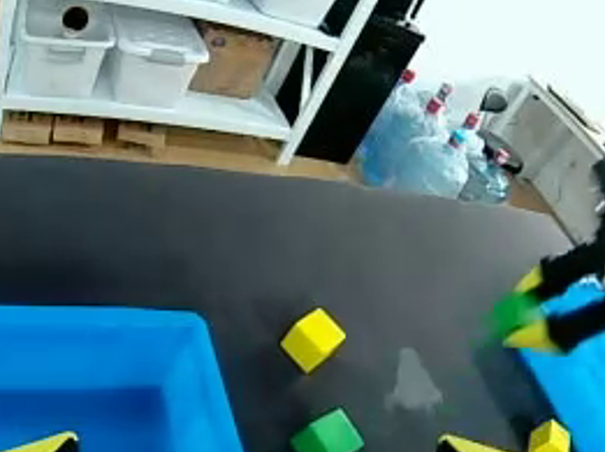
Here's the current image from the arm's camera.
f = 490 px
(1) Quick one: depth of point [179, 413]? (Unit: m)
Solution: 0.258
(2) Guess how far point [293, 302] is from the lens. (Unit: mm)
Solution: 396
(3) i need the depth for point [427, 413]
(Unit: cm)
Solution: 37.6
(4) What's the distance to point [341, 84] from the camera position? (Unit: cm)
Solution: 181.5
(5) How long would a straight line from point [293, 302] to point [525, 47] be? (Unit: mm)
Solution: 2938
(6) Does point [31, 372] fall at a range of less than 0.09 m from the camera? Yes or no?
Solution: no
